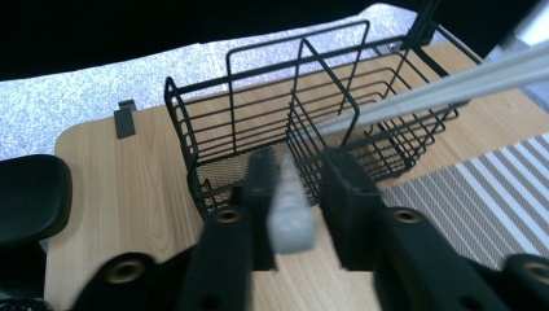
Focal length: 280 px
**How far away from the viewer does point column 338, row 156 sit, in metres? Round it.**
0.10 m

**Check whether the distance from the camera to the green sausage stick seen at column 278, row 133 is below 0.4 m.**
not in frame

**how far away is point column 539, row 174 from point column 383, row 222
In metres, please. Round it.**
0.37 m

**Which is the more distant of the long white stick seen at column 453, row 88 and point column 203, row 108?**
point column 203, row 108

